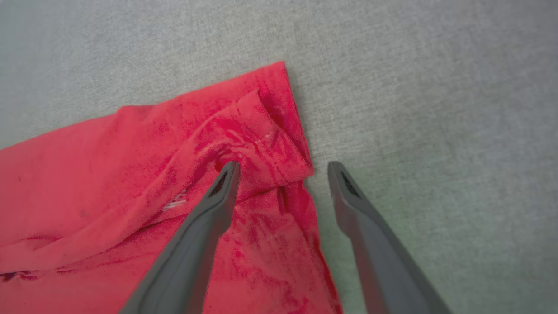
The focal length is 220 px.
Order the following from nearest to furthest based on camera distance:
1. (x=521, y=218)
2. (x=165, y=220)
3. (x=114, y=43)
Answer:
(x=521, y=218), (x=165, y=220), (x=114, y=43)

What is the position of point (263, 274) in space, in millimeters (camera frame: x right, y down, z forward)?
(-8, 64, 120)

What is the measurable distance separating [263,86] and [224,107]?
0.080ft

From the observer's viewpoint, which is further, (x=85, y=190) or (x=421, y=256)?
(x=85, y=190)

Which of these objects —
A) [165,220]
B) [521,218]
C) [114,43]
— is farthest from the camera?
[114,43]

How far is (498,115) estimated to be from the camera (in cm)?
10.0

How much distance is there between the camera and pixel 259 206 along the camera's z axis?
123 millimetres

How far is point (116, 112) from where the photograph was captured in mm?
145

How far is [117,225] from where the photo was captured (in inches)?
5.38

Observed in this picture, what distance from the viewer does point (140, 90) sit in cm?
15.7

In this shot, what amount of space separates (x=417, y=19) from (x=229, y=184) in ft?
0.417

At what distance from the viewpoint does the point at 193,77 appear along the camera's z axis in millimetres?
145

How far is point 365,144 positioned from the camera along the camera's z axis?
0.378 ft

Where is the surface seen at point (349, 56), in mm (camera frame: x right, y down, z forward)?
(38, -55, 121)

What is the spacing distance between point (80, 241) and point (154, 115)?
101mm

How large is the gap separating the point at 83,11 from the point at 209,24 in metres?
0.152

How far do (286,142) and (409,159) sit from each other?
0.203 feet

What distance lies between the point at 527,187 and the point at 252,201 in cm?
13.2

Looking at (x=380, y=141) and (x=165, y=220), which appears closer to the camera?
(x=380, y=141)

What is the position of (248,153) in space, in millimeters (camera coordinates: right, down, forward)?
(-17, -2, 122)

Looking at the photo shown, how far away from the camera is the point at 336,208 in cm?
9.0

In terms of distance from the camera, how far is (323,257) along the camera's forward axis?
0.114 meters

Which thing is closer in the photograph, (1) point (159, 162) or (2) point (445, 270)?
(2) point (445, 270)
